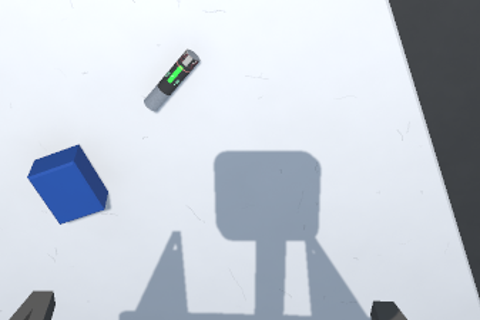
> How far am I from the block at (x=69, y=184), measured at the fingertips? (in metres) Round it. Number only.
0.27
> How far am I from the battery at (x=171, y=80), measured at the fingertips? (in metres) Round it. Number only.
0.24
